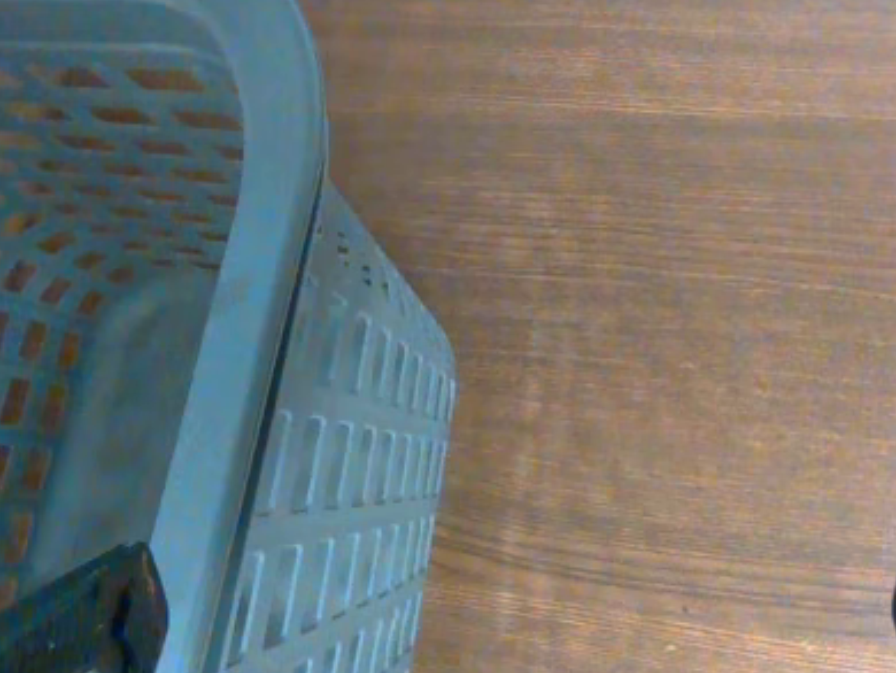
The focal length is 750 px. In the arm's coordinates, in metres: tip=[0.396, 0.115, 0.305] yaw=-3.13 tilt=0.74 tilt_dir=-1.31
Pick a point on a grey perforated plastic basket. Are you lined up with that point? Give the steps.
Grey perforated plastic basket: pixel (127, 352)
Going straight down, the gripper lands at: (659, 529)
Offset right in the image ≈ -0.305 m
Offset up in the image ≈ 0.095 m
Image right, in the arm's axes = (cos(yaw), sin(yaw)) = (cos(-3.13), sin(-3.13)) = (-1.000, -0.012)
Image up, in the arm's axes = (-sin(yaw), cos(yaw)) = (0.012, -1.000)
Move = offset right * image right + offset up * image up = -0.305 * (-1.000, -0.012) + 0.095 * (0.012, -1.000) = (0.306, -0.091) m
New position = tip + move = (0.396, 0.115) + (0.306, -0.091) = (0.702, 0.024) m
Distance to move = sqrt(0.306^2 + (-0.091)^2) = 0.319 m
Lined up (within 0.02 m)? 0.319 >= 0.02, so no
